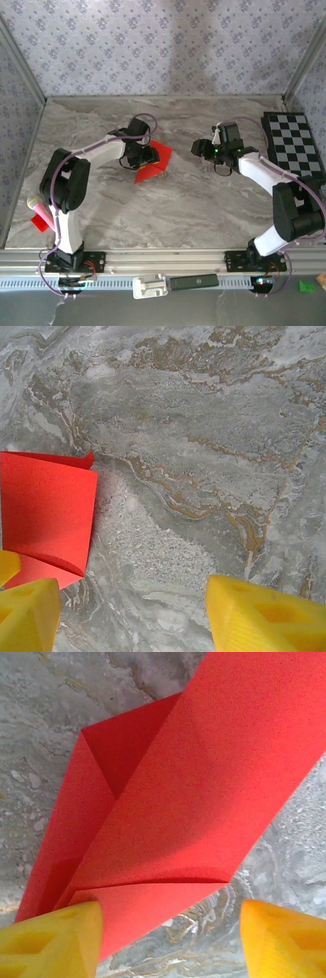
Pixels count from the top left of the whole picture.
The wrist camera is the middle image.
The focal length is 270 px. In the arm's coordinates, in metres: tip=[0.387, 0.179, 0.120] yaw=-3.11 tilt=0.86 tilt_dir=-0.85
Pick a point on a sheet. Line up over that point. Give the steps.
Sheet: pixel (48, 513)
Going straight down, the gripper lands at: (224, 564)
Gap right in the picture ≈ -0.134 m
Gap up in the picture ≈ 0.040 m
Picture right, in the arm's axes = (cos(yaw), sin(yaw)) = (cos(-3.11), sin(-3.11)) = (-1.000, -0.032)
Picture up, in the arm's axes = (-sin(yaw), cos(yaw)) = (0.032, -1.000)
Move = gap right × picture right + gap up × picture up = -0.134 × (-1.000, -0.032) + 0.040 × (0.032, -1.000) = (0.135, -0.036) m
New position = tip + move = (0.387, 0.179) + (0.135, -0.036) = (0.522, 0.143) m
Length of the move = √(0.135² + (-0.036)²) = 0.140 m
Lined up to begin with (within 0.02 m)? 0.140 ≥ 0.02, so no
